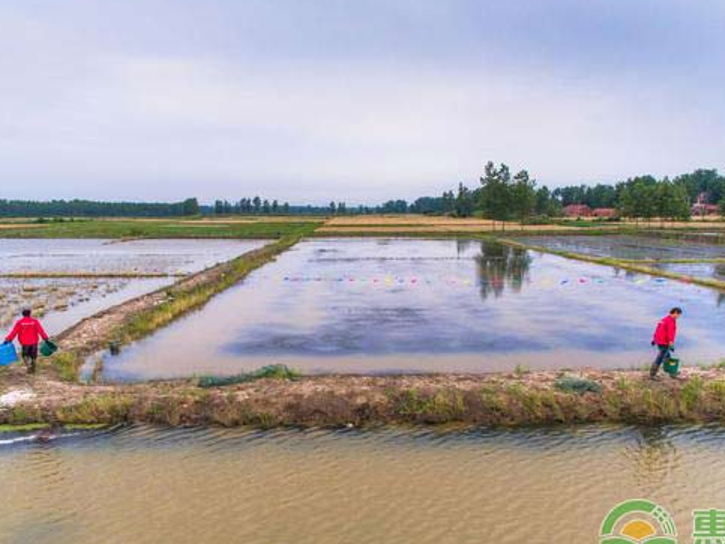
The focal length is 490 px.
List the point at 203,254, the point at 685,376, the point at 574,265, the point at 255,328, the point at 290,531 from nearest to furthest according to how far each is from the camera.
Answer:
the point at 290,531, the point at 685,376, the point at 255,328, the point at 574,265, the point at 203,254

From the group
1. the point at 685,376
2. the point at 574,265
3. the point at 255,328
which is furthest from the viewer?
the point at 574,265

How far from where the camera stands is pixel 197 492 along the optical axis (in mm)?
7146

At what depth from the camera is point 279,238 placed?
60245mm

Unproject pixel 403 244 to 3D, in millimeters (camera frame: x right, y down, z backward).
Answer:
(4483, -3010, -53220)

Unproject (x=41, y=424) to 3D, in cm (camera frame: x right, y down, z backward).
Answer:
(-610, 291, -944)

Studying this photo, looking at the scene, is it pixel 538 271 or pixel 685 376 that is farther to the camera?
pixel 538 271

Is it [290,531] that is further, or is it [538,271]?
[538,271]

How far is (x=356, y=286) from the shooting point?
84.7 ft

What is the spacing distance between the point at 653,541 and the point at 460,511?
2.42 metres

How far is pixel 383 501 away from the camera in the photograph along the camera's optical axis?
22.4ft

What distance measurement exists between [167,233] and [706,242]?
64.3 m

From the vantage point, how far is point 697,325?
16203 mm

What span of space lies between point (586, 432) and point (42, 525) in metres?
8.68

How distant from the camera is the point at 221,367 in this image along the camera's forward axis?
12942mm

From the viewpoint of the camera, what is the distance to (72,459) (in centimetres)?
820

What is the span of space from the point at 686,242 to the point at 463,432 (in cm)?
4747

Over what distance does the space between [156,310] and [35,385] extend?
7.87m

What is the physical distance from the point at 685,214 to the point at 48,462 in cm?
7589

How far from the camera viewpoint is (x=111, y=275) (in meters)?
30.6

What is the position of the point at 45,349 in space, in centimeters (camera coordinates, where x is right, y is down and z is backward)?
(-742, 182, -1168)

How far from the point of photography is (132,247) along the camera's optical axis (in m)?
52.8

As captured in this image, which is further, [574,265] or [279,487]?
[574,265]
